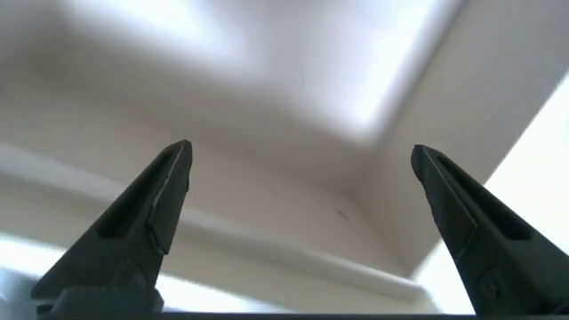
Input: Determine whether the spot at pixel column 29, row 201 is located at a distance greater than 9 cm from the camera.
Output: Yep
